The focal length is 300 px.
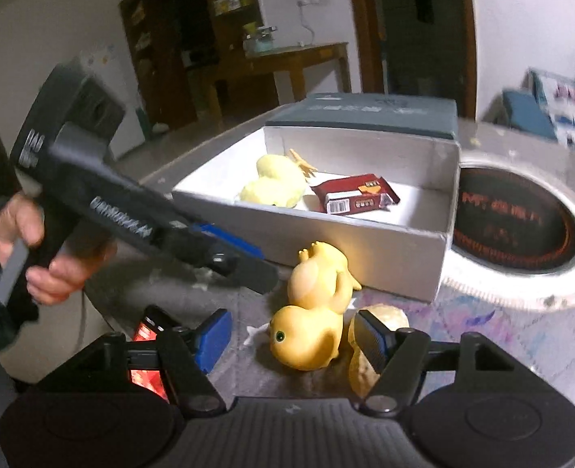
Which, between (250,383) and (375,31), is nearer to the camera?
(250,383)

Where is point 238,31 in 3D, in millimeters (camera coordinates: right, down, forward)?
(-485, -1999, 2454)

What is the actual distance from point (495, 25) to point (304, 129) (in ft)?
6.28

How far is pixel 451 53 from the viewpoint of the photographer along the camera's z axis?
8.753 feet

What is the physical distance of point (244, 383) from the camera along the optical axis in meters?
0.19

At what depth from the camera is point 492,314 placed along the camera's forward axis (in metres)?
0.19

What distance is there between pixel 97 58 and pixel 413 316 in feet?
12.30

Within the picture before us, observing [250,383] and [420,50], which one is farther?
[420,50]

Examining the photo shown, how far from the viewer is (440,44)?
2.71m

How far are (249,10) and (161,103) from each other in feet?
6.21

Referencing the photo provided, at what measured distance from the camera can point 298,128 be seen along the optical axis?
382mm

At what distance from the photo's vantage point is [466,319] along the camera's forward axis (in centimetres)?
19.6

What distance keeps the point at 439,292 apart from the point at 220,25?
3113 mm

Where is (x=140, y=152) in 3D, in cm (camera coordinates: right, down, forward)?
(-172.2, -96.7, 314.1)

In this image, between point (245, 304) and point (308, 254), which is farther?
point (245, 304)

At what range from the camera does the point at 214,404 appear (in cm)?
5.6

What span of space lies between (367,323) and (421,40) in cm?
398.3

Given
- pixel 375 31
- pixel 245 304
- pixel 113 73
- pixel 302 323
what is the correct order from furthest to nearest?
pixel 113 73, pixel 375 31, pixel 245 304, pixel 302 323

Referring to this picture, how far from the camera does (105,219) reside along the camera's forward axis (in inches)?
5.07

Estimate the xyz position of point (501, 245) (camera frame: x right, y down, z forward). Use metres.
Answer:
(0.218, 0.011, 0.249)

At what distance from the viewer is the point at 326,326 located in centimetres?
18.0

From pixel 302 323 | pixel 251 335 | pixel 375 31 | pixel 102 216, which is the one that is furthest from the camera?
pixel 375 31

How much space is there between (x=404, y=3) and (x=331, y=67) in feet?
6.75
